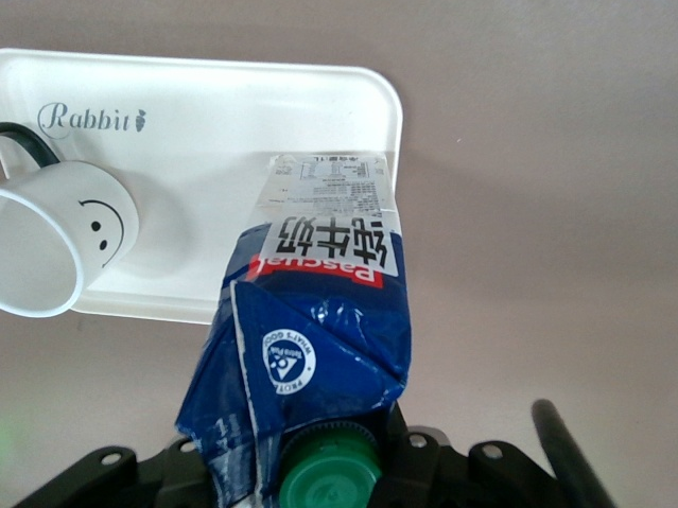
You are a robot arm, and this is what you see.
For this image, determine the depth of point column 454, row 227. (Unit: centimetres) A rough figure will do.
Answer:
33 cm from the camera.
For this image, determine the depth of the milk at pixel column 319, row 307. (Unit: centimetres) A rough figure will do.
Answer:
11 cm from the camera.
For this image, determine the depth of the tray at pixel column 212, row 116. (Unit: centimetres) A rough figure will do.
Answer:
30 cm from the camera.
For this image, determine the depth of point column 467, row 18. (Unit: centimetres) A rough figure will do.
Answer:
26 cm from the camera.
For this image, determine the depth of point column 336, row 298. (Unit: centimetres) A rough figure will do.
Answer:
11 cm from the camera.
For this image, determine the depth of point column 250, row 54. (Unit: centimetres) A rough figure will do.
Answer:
28 cm from the camera.
